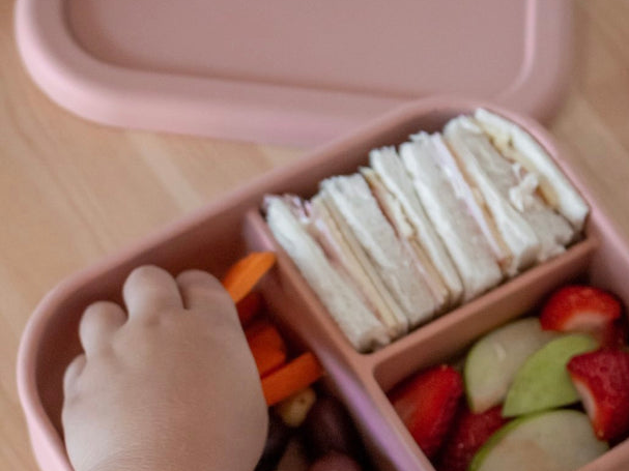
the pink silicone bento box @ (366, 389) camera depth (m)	0.455
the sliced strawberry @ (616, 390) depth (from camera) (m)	0.456
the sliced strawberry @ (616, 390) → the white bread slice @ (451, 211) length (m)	0.088
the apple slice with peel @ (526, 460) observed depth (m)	0.458
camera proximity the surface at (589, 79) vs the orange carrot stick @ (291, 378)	orange carrot stick @ (291, 378)
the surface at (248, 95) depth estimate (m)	0.520
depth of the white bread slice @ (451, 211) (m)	0.489
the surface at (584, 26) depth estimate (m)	0.558
